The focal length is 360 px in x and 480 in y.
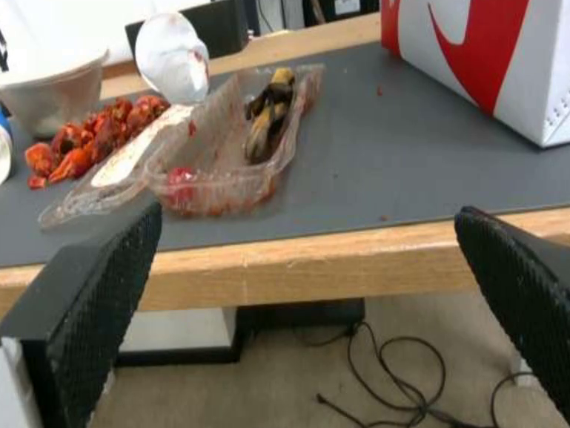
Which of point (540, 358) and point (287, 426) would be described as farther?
point (287, 426)

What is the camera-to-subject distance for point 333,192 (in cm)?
22.1

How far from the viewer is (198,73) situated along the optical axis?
0.425 meters

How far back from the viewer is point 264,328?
1.264m

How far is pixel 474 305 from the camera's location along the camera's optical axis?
1.189 meters

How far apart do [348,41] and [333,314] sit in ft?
2.715

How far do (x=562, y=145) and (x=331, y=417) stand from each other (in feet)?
2.977

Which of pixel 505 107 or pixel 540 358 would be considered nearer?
pixel 540 358

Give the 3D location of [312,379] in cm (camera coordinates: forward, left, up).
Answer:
(109.2, -8.1, -37.1)

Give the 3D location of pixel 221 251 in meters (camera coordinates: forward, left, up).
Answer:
(0.200, 0.036, -0.016)

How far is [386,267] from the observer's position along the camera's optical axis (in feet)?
0.572

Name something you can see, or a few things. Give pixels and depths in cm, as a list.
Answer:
- red-and-white takeout bag [513, 19]: 20.6 cm

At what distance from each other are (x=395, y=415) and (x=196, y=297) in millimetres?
916

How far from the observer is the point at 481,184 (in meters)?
0.193

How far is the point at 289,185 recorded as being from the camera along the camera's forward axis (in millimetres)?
239

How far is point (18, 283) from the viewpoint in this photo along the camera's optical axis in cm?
21.9

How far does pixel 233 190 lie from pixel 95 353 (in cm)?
14.0

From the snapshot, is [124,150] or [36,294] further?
[124,150]
